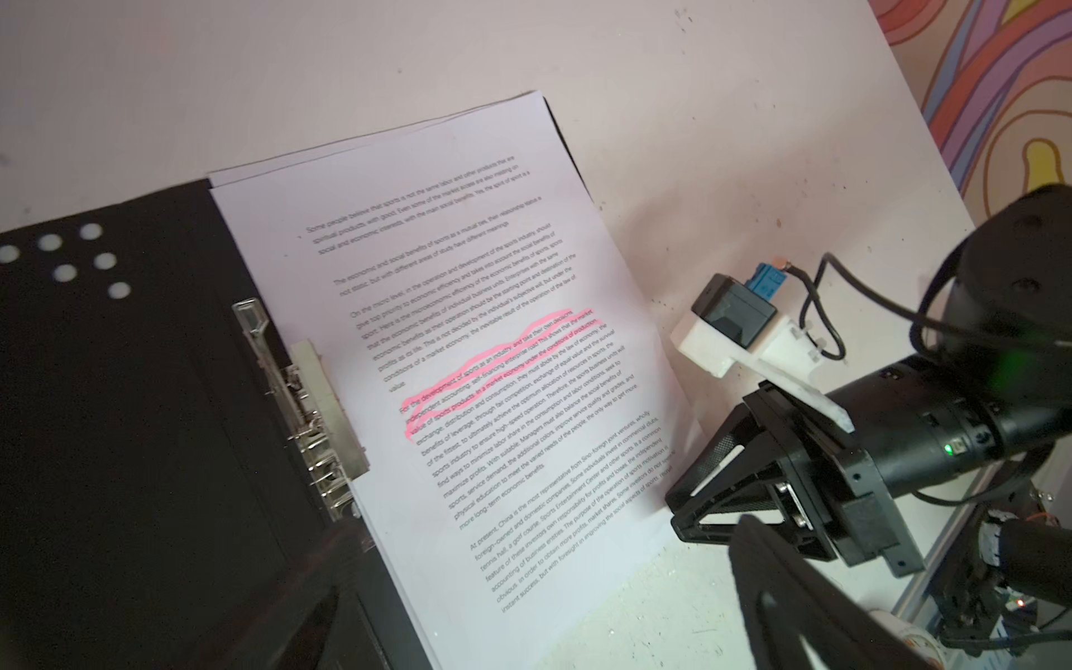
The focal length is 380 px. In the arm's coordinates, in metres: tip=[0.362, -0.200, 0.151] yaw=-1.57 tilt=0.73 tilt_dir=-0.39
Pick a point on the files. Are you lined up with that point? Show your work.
Files: at (492, 347)
Going straight down, the gripper lands at: (458, 470)
Gap right in the image ≈ 0.019 m
Gap up in the image ≈ 0.068 m
Image right, in the arm's axes = (cos(yaw), sin(yaw)) = (cos(-1.57), sin(-1.57)) = (0.001, -1.000)
Image up, in the arm's axes = (-sin(yaw), cos(yaw)) = (1.000, 0.001)
Move = gap right × image right + gap up × image up = 0.019 × (0.001, -1.000) + 0.068 × (1.000, 0.001) = (0.068, -0.019) m
Goal = tip + move = (0.362, -0.200) + (0.068, -0.019) = (0.430, -0.219) m
Length of the move = √(0.068² + (-0.019)²) = 0.071 m
Lined up (within 0.02 m)? 0.071 ≥ 0.02, so no
